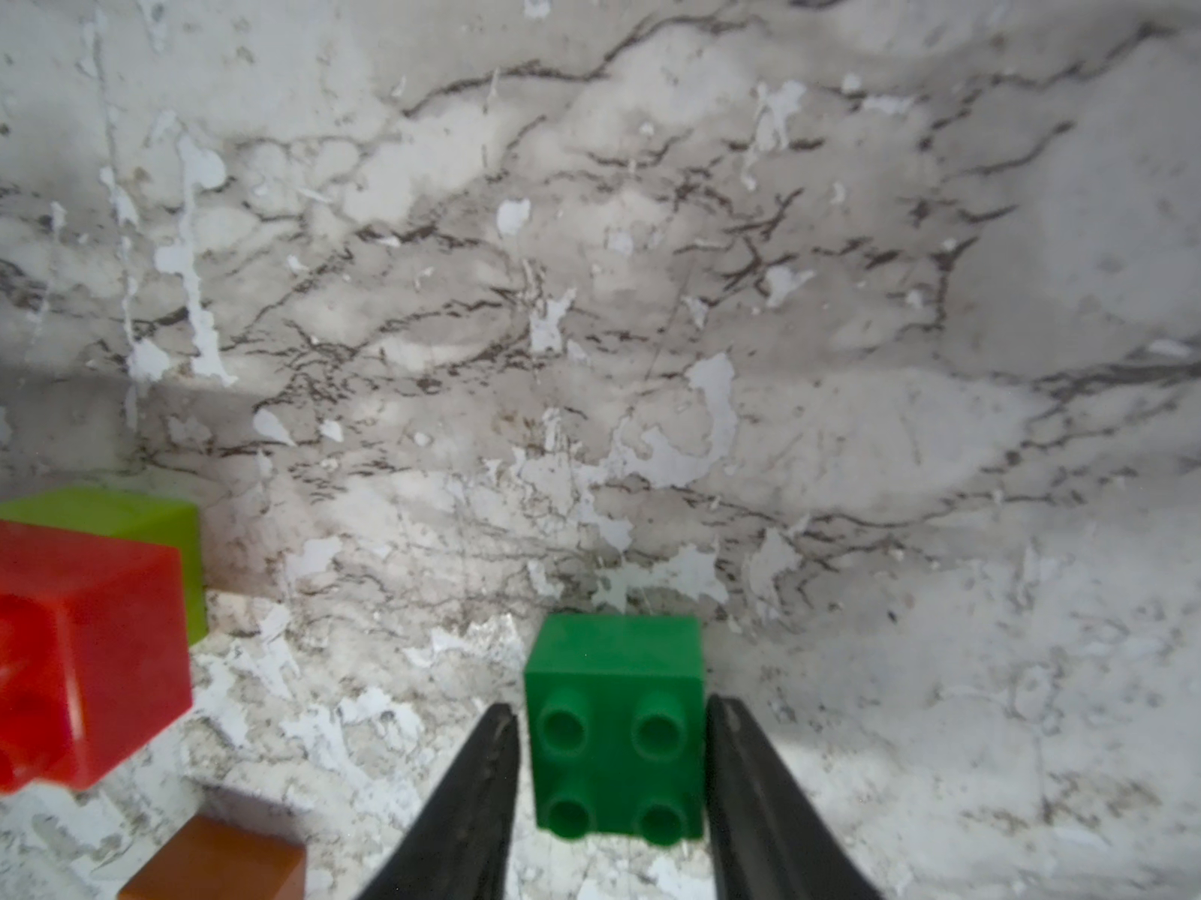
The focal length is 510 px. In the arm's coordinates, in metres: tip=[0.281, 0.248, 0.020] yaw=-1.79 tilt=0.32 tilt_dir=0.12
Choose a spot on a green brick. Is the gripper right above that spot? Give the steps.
Green brick: at (615, 670)
Where the gripper would land: (604, 735)
Error right in the picture ≈ 0.002 m
Error up in the picture ≈ 0.017 m
Picture right, in the arm's axes = (cos(yaw), sin(yaw)) = (cos(-1.79), sin(-1.79)) = (-0.217, -0.976)
Picture up, in the arm's axes = (-sin(yaw), cos(yaw)) = (0.976, -0.217)
Move = error right × picture right + error up × picture up = 0.002 × (-0.217, -0.976) + 0.017 × (0.976, -0.217) = (0.016, -0.006) m
New position = tip + move = (0.281, 0.248) + (0.016, -0.006) = (0.297, 0.242) m
Length of the move = √(0.016² + (-0.006)²) = 0.017 m
Lined up (within 0.02 m)? 0.017 < 0.02, so yes
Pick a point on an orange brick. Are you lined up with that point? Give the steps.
Orange brick: at (215, 860)
Where the gripper would land: (604, 735)
Error right in the picture ≈ -0.093 m
Error up in the picture ≈ -0.045 m
Picture right, in the arm's axes = (cos(yaw), sin(yaw)) = (cos(-1.79), sin(-1.79)) = (-0.217, -0.976)
Picture up, in the arm's axes = (-sin(yaw), cos(yaw)) = (0.976, -0.217)
Move = error right × picture right + error up × picture up = -0.093 × (-0.217, -0.976) + (-0.045) × (0.976, -0.217) = (-0.024, 0.101) m
New position = tip + move = (0.281, 0.248) + (-0.024, 0.101) = (0.257, 0.349) m
Length of the move = √((-0.024)² + 0.101²) = 0.104 m
Lined up (within 0.02 m)? 0.104 ≥ 0.02, so no
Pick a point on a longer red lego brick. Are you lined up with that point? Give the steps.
Longer red lego brick: at (34, 676)
Where the gripper would land: (604, 735)
Error right in the picture ≈ -0.083 m
Error up in the picture ≈ 0.020 m
Picture right, in the arm's axes = (cos(yaw), sin(yaw)) = (cos(-1.79), sin(-1.79)) = (-0.217, -0.976)
Picture up, in the arm's axes = (-sin(yaw), cos(yaw)) = (0.976, -0.217)
Move = error right × picture right + error up × picture up = -0.083 × (-0.217, -0.976) + 0.020 × (0.976, -0.217) = (0.038, 0.077) m
New position = tip + move = (0.281, 0.248) + (0.038, 0.077) = (0.319, 0.325) m
Length of the move = √(0.038² + 0.077²) = 0.086 m
Lined up (within 0.02 m)? 0.086 ≥ 0.02, so no
